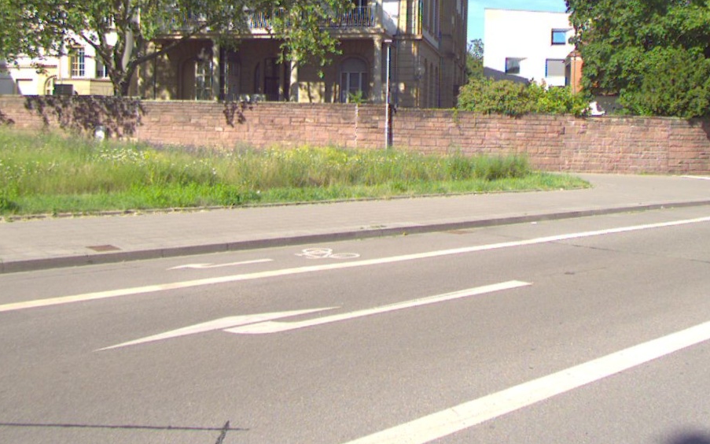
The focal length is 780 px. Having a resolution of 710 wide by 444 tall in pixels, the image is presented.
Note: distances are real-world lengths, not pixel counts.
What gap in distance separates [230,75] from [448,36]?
56.6ft

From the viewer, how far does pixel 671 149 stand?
3246cm

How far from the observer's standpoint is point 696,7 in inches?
1256

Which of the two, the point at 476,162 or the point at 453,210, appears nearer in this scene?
the point at 453,210

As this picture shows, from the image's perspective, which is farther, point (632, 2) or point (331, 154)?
point (632, 2)

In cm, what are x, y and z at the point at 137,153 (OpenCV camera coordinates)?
(-521, -154, 1827)

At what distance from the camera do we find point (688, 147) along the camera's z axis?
108 feet

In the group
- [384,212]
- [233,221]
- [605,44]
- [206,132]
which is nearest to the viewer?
[233,221]

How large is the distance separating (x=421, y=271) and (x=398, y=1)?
3469 cm

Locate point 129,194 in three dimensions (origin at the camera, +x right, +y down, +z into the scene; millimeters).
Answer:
(-3954, -452, 13488)

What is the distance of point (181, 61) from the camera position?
44677 mm

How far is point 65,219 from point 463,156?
15.5m

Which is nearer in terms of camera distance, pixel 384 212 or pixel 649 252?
pixel 649 252

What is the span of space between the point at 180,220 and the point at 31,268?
3.56 metres

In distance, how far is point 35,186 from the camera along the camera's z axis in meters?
13.4

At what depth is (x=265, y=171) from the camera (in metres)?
17.1

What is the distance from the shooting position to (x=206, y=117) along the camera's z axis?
3091 centimetres

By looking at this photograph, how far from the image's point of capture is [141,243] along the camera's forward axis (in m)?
9.99

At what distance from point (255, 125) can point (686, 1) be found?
20720 millimetres

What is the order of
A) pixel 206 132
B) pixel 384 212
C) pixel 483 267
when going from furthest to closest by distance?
pixel 206 132
pixel 384 212
pixel 483 267

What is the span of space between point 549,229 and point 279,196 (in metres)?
5.05

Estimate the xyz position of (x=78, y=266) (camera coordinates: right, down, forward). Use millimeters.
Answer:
(-3207, 492, 8939)

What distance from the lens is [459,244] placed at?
11.6 meters
